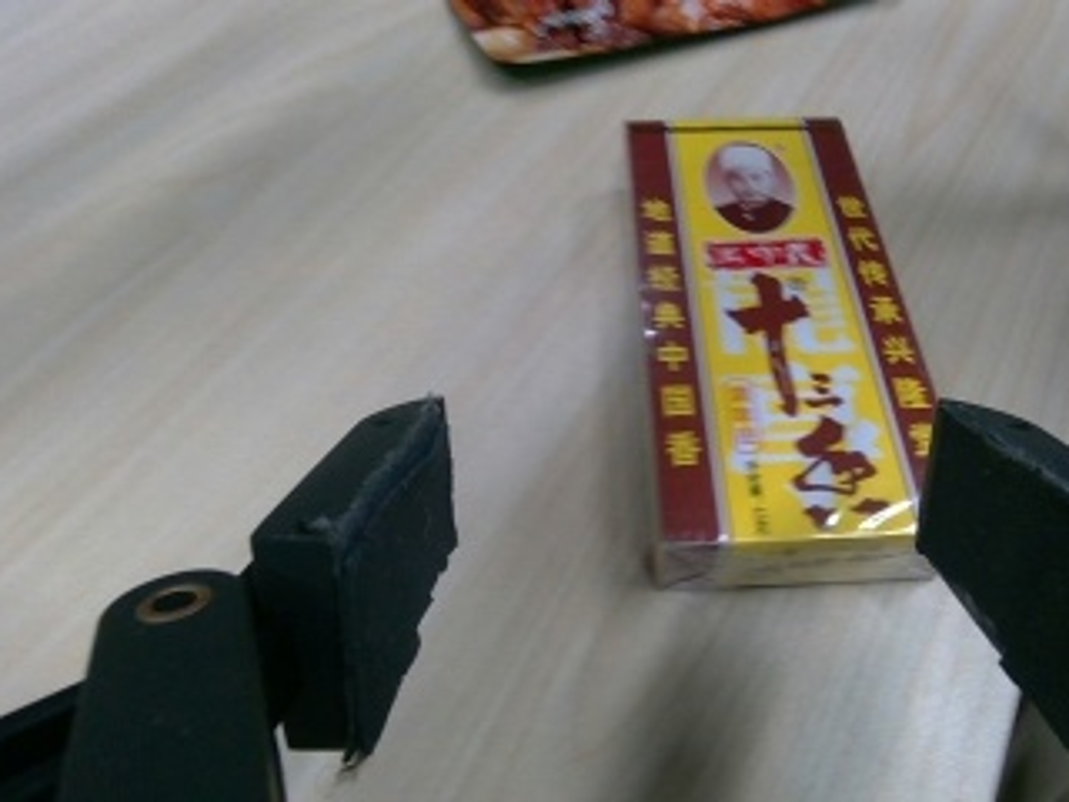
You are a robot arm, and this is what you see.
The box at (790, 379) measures 57 mm across.
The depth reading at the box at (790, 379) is 146 mm.
